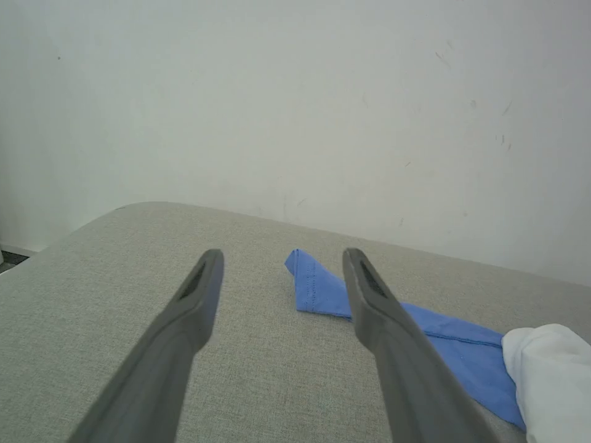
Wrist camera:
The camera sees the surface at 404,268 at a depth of 17.4 in.
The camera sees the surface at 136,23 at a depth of 22.5 in.
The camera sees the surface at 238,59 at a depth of 22.8 in.
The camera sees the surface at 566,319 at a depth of 15.2 in.
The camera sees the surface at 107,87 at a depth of 24.8 in.
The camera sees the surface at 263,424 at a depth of 8.7 in.
